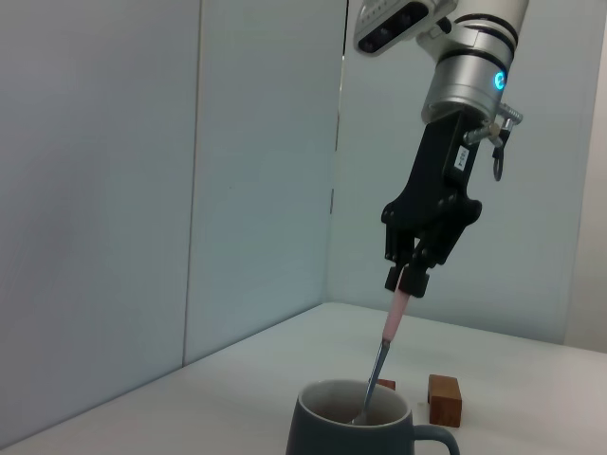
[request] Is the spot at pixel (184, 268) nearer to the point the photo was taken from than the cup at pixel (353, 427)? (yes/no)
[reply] no
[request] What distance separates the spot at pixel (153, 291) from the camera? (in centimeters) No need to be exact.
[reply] 63
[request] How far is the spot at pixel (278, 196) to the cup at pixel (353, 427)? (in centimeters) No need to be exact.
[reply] 51
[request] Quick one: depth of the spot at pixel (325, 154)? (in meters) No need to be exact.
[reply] 0.98
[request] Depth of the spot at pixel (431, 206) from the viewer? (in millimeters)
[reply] 435
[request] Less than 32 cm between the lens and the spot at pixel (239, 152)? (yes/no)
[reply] no
